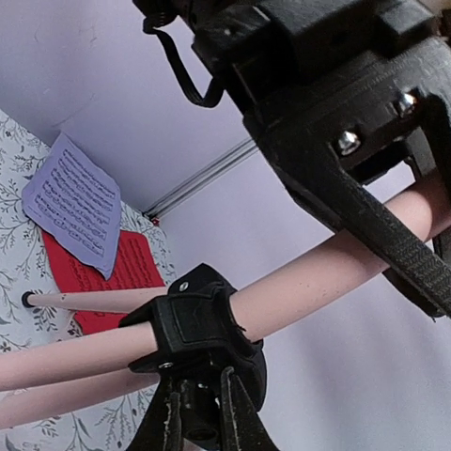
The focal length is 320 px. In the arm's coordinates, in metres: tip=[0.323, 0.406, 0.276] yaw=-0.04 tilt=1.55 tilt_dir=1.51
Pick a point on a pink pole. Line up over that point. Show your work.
Pink pole: pixel (318, 277)
Where the gripper would land: (200, 387)
Gap right in the picture ≈ -0.007 m, ignoring height (the point only appears right of the landing spot because of the viewpoint)
Gap up in the picture ≈ 0.013 m
Picture right, in the arm's axes = (cos(yaw), sin(yaw)) = (cos(-0.04), sin(-0.04)) = (0.999, -0.040)
Picture up, in the arm's axes = (-sin(yaw), cos(yaw)) = (0.040, 0.999)
Move = gap right × picture right + gap up × picture up = -0.007 × (0.999, -0.040) + 0.013 × (0.040, 0.999) = (-0.006, 0.013) m
Target = tip + move = (0.323, 0.406) + (-0.006, 0.013) = (0.317, 0.419) m
Distance to move = √((-0.006)² + 0.013²) = 0.014 m
Lined up before moving (within 0.02 m)? 0.014 < 0.02, so yes
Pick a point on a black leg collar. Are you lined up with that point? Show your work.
Black leg collar: pixel (195, 324)
Where the gripper would land: (200, 387)
Gap right in the picture ≈ -0.019 m
Gap up in the picture ≈ 0.006 m
Picture right, in the arm's axes = (cos(yaw), sin(yaw)) = (cos(-0.04), sin(-0.04)) = (0.999, -0.040)
Picture up, in the arm's axes = (-sin(yaw), cos(yaw)) = (0.040, 0.999)
Move = gap right × picture right + gap up × picture up = -0.019 × (0.999, -0.040) + 0.006 × (0.040, 0.999) = (-0.019, 0.007) m
Target = tip + move = (0.323, 0.406) + (-0.019, 0.007) = (0.304, 0.413) m
Distance to move = √((-0.019)² + 0.007²) = 0.02025 m
Lined up (within 0.02 m)? 0.02025 ≥ 0.02, so no
